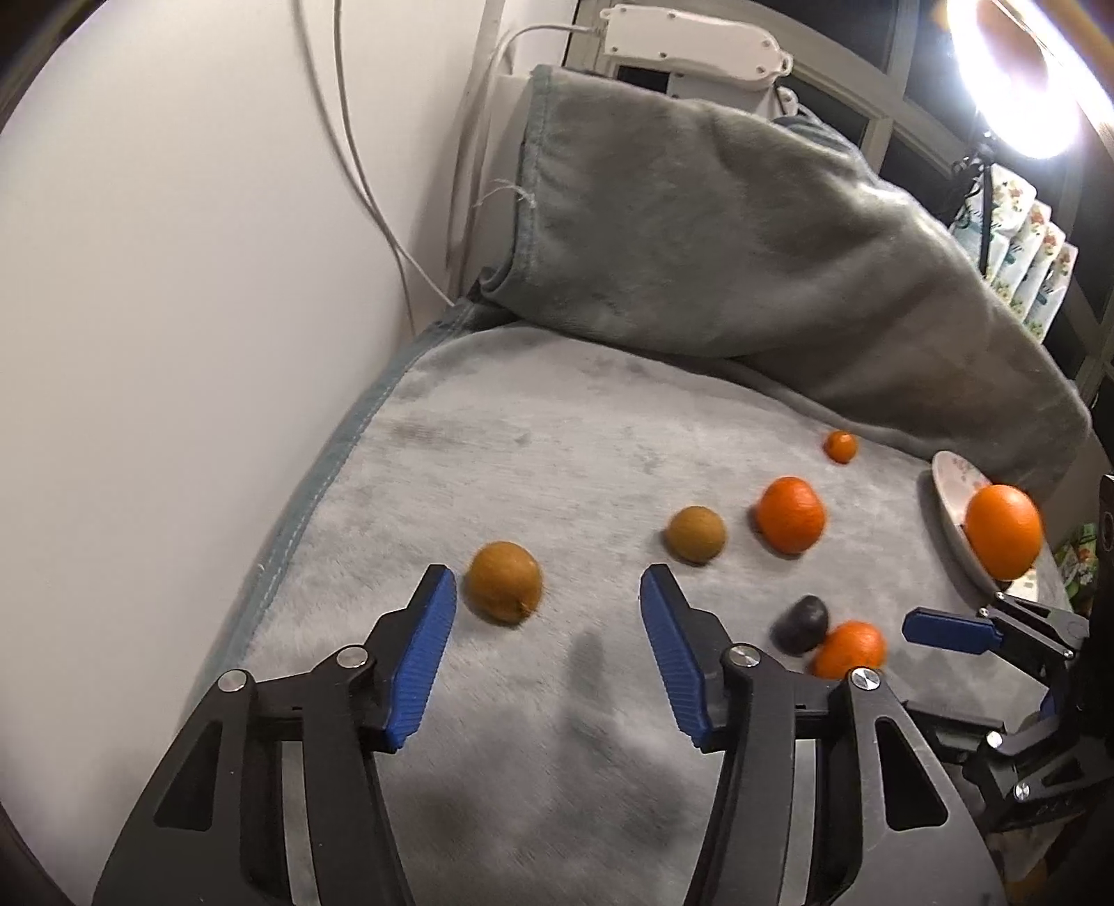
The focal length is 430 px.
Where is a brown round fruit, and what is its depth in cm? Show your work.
Position in the image: (503, 582)
Edges: (468, 566), (540, 602)
Span in pixels = √((540 - 468)² + (602 - 566)²) = 80 px
True span ≈ 2.9 cm
Distance from the camera = focal length × true span / span in pixels = 430 × 2.9 / 80 = 15.6 cm
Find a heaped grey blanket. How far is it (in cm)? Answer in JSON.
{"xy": [732, 231], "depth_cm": 23.7}
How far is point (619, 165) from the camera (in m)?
0.227
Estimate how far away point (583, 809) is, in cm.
10.4
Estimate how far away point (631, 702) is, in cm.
13.5
